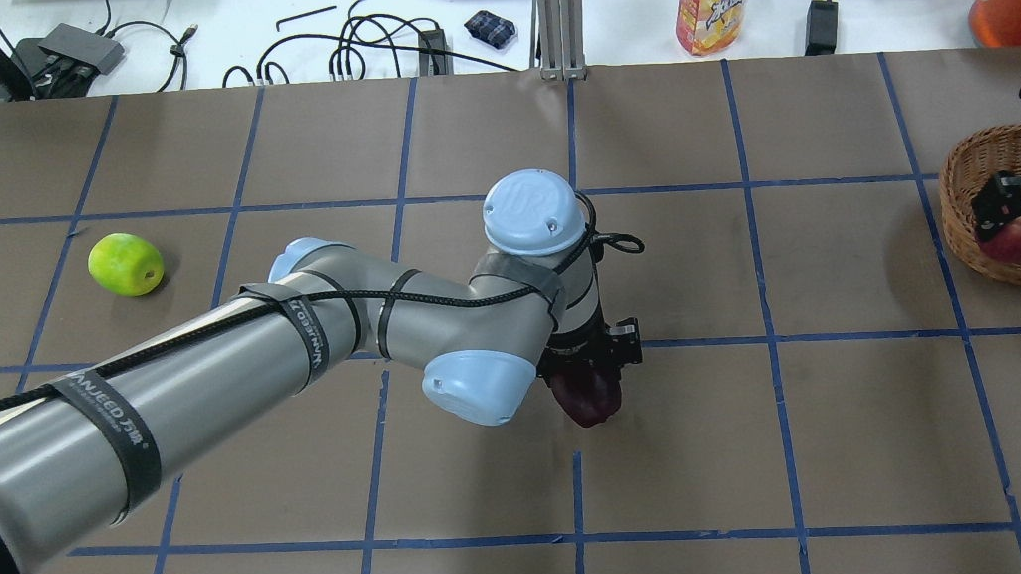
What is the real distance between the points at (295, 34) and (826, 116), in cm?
92.0
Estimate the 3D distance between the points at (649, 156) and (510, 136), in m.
0.21
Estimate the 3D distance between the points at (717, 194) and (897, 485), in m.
0.44
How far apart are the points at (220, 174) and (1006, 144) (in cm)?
109.5
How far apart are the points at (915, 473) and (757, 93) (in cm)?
59.1
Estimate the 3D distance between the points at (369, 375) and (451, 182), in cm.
30.7
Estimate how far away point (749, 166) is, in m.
0.99
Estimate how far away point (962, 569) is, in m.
0.75
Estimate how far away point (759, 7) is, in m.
1.22
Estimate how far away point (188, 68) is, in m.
1.24
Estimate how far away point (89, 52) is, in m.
1.23
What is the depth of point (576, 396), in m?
0.76
